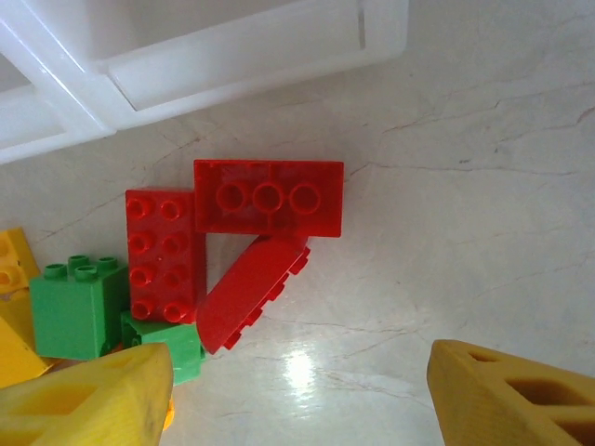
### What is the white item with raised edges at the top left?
Part of a white plastic container or rack

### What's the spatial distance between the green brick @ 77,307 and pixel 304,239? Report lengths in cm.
About 10.8 centimeters apart.

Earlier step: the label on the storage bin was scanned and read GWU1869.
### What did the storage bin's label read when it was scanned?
GWU1869

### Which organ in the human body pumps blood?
The heart

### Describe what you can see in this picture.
Several red, green and yellow toy building bricks lie together on a pale, marbled surface. A white plastic item is at the top left, and two yellow gripper fingers show at the bottom corners.

